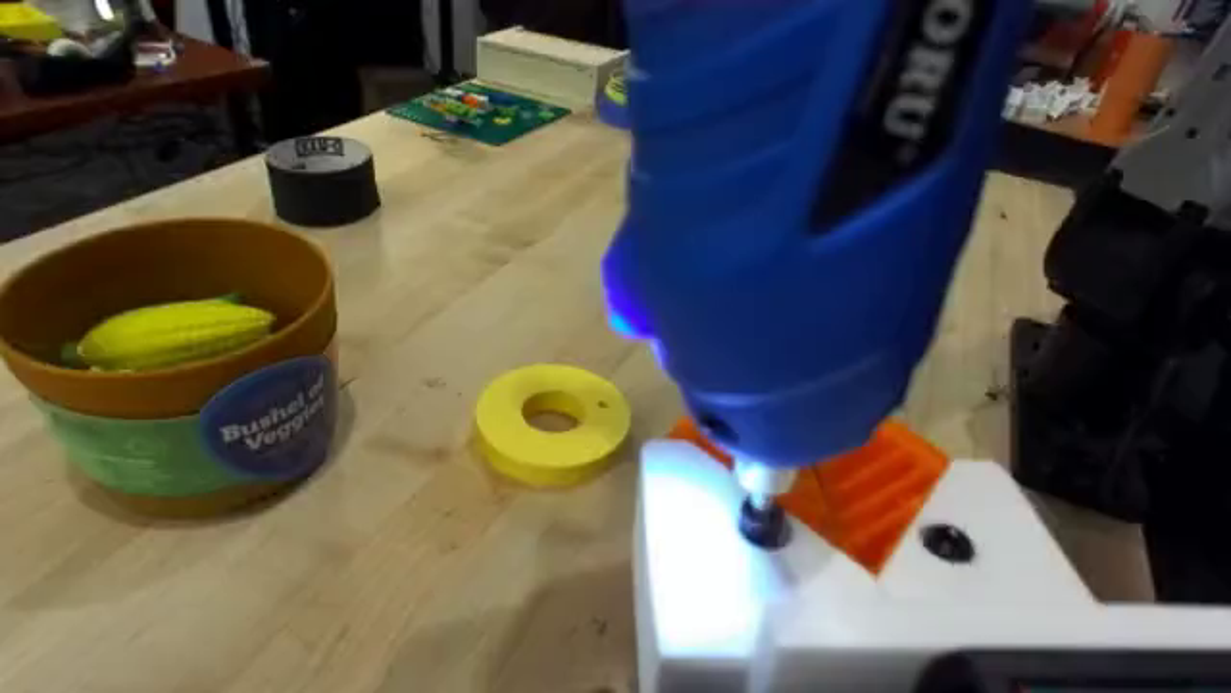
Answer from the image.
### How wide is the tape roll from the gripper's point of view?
Something like 8.5 cm.

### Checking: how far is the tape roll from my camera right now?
The depth is 56.4 cm.

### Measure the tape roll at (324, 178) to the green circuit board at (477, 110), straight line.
Close to 33.7 cm.

